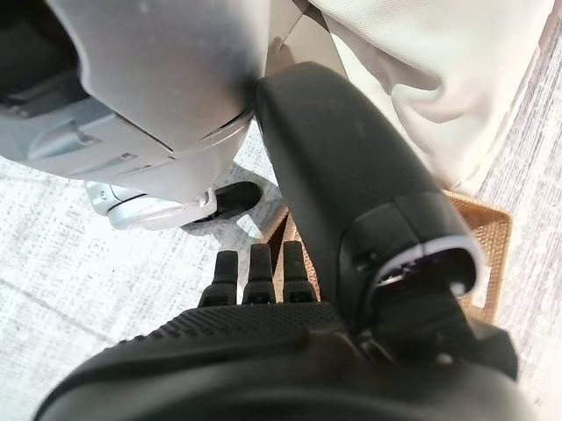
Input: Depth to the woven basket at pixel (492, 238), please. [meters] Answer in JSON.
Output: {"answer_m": 0.655}
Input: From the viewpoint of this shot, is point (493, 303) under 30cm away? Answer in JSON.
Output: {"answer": false}
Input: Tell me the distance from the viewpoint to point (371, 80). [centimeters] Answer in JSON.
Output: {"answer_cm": 53.0}
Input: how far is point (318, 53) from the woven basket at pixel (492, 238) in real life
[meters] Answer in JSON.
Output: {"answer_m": 0.538}
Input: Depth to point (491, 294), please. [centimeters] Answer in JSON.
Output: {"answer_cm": 63.2}
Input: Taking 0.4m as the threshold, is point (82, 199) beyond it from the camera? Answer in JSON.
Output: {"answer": true}
